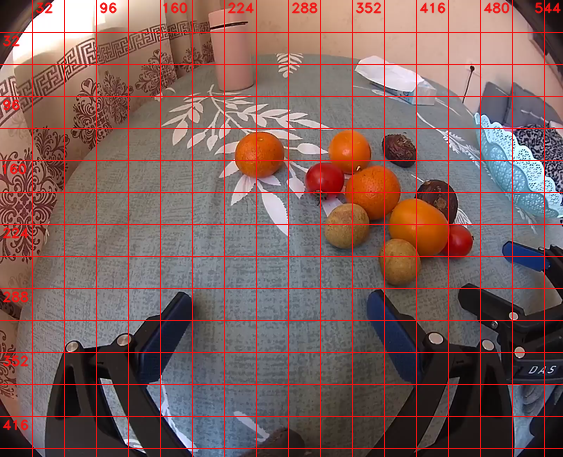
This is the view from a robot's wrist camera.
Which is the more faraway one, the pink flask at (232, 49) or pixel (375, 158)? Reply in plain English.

That's the pink flask at (232, 49).

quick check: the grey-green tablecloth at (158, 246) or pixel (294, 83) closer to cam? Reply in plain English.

That's the grey-green tablecloth at (158, 246).

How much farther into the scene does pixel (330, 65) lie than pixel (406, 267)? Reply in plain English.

The gap is 10.9 in.

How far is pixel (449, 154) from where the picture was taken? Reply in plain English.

Depth: 8.1 in.

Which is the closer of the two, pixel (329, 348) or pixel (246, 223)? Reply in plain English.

Pixel (329, 348) is closer.

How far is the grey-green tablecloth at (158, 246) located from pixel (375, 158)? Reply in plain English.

Approximately 8.0 in.

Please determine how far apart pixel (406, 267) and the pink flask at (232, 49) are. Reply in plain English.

roughly 14.9 in

